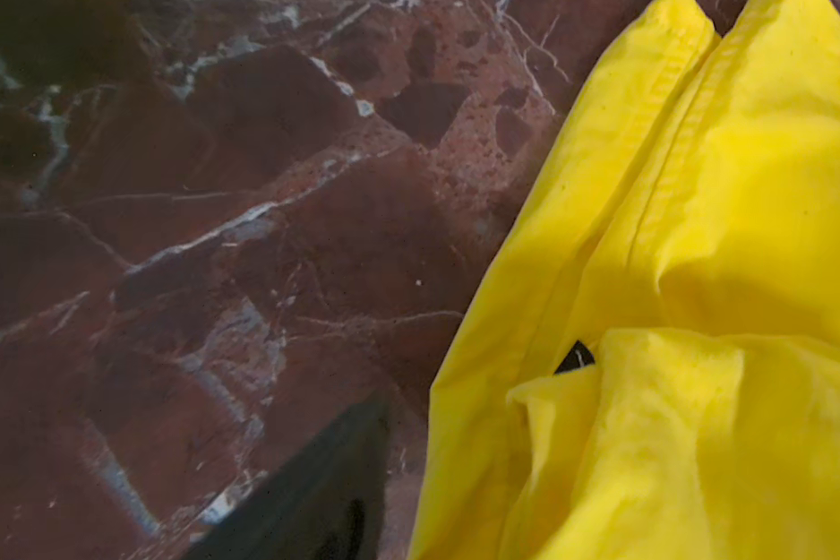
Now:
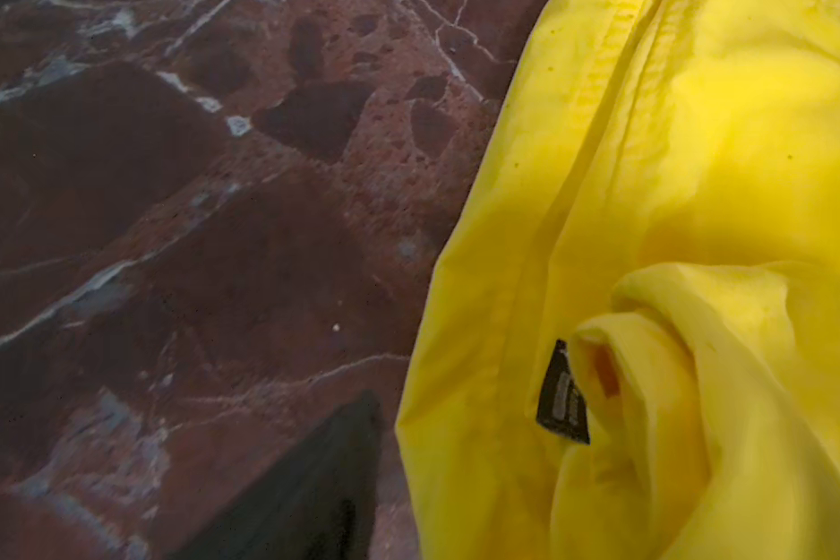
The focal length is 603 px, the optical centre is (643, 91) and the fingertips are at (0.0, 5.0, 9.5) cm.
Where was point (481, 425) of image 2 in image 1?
[495, 401]
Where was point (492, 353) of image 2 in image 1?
[522, 340]
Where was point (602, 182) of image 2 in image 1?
[635, 211]
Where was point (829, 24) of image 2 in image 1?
out of view
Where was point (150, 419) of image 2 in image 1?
[275, 328]
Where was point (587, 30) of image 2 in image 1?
[639, 76]
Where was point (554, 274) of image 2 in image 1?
[585, 282]
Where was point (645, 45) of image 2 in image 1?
[687, 96]
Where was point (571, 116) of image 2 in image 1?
[616, 150]
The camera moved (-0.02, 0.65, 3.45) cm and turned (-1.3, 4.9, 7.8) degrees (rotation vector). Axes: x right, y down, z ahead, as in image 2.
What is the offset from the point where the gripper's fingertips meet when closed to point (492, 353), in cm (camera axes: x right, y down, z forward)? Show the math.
In image 1: (522, 340)
Lens distortion: small, but non-square pixels can throw off triangulation
Depth ≈ 17.7 cm
Right of the camera ≈ -4.4 cm
Down from the camera ≈ 7.2 cm
From the fingertips = (right, down, depth) - fingertips = (-4.4, 7.2, 17.7) - (0.0, 5.0, 9.5) = (-4.4, 2.2, 8.2) cm
Would closing now pinch that exact spot? no
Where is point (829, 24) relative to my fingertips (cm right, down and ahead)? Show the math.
In image 1: out of view, so can't triangulate
Depth ≈ 26.7 cm
Right of the camera ≈ 8.3 cm
Down from the camera ≈ -2.8 cm
From the fingertips = (right, down, depth) - fingertips = (8.3, -2.8, 26.7) - (0.0, 5.0, 9.5) = (8.3, -7.8, 17.2) cm
Would closing now pinch that exact spot? no
